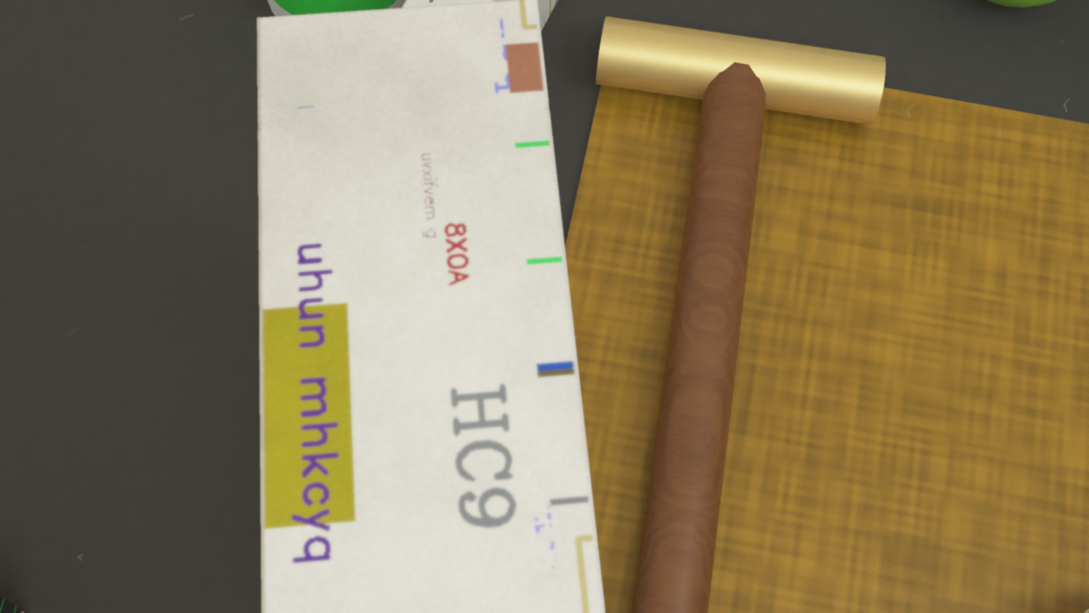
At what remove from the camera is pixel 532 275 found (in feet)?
0.881

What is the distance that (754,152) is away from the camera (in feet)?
1.675

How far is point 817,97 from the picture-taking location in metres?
0.523

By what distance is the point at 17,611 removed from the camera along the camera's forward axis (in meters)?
0.449

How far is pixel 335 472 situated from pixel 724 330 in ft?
0.818

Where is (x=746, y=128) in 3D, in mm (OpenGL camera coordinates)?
(76, 67, -511)

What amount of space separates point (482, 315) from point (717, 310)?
8.91 inches

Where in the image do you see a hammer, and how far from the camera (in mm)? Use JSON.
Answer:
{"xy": [715, 261], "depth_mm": 487}

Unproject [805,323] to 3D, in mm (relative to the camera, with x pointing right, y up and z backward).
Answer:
(97, -7, -505)

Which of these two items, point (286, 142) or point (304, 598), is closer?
point (304, 598)

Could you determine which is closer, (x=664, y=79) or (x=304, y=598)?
(x=304, y=598)

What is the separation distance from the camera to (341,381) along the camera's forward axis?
25.9 centimetres

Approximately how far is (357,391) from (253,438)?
0.240 meters

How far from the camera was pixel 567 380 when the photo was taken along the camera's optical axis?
0.260m

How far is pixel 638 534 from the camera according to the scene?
471mm

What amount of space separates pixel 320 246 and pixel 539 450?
61 mm

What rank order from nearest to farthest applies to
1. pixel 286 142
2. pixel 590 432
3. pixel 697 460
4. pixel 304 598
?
pixel 304 598
pixel 286 142
pixel 697 460
pixel 590 432

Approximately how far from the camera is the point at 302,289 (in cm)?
26.6
